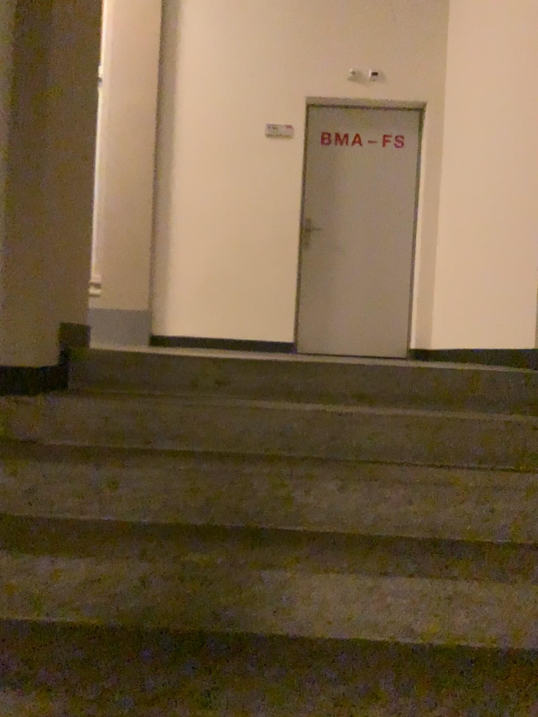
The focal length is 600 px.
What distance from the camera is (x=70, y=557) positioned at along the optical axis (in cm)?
146

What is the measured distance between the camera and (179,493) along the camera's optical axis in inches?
68.0

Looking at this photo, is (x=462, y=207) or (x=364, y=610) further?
(x=462, y=207)

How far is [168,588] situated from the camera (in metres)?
1.45

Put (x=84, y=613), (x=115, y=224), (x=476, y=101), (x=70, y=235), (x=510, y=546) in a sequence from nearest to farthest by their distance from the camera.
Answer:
(x=84, y=613) → (x=510, y=546) → (x=70, y=235) → (x=476, y=101) → (x=115, y=224)

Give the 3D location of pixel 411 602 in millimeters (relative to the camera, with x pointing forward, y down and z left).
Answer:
(1437, 600, -343)

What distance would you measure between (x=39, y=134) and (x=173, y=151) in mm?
2803

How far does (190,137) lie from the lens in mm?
4746

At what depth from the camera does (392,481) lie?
175 centimetres

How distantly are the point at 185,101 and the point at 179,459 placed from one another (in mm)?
3667

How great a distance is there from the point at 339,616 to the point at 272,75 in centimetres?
434

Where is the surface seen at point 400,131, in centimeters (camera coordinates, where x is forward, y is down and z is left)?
(488, -177, -107)

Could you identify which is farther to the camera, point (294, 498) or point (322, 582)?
point (294, 498)

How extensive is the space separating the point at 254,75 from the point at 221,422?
3.59 m

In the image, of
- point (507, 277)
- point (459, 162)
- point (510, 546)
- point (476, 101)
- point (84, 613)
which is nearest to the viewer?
point (84, 613)

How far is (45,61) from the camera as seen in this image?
6.72 feet

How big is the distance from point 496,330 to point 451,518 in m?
1.95

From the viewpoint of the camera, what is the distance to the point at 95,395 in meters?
2.15

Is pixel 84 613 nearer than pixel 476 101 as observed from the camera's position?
Yes

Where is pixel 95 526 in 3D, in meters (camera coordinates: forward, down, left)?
(1.63, 0.48, 0.47)

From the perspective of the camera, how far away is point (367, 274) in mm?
4855

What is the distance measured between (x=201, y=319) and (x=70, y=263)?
2.57 metres

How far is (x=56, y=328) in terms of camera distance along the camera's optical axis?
2.21 meters
